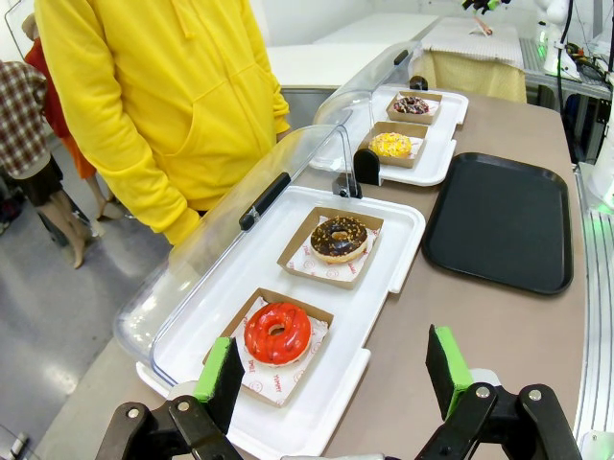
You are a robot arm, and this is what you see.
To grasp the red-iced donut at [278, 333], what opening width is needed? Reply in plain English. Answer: roughly 9.2 cm
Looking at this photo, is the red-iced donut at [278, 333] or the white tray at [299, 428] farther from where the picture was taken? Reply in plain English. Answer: That would be the red-iced donut.
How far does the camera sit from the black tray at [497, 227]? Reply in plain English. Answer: It's roughly 55.2 cm from the lens.
